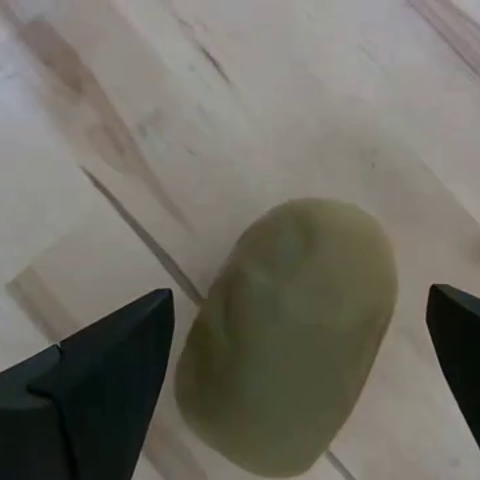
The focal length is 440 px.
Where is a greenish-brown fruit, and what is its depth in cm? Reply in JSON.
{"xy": [288, 327], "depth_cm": 9.6}
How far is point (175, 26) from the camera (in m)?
0.14
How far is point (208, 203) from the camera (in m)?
0.14
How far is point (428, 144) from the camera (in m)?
0.14
